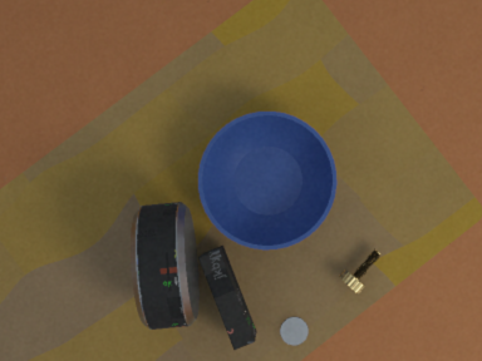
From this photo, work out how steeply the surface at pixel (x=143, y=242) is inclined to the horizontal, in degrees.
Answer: 26 deg
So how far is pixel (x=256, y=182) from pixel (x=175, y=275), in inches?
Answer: 4.4 inches
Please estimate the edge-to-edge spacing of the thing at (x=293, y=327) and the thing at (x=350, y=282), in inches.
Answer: 1.6 inches
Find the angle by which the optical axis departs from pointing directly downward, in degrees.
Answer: 3 deg
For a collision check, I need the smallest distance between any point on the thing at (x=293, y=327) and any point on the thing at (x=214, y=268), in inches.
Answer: 0.7 inches
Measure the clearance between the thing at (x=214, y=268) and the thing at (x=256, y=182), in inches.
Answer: 0.4 inches
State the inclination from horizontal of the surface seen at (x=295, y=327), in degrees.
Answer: 0 deg
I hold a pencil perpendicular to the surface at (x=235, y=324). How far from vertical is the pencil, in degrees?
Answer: 0 deg
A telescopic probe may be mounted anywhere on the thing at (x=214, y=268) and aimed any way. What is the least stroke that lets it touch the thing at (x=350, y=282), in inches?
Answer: 2.8 inches
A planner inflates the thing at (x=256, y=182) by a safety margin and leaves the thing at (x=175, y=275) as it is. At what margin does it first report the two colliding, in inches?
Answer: 0.4 inches
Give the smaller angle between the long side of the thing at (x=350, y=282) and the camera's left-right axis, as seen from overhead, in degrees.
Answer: 48 deg
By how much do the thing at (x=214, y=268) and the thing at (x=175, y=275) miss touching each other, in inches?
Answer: 0.2 inches
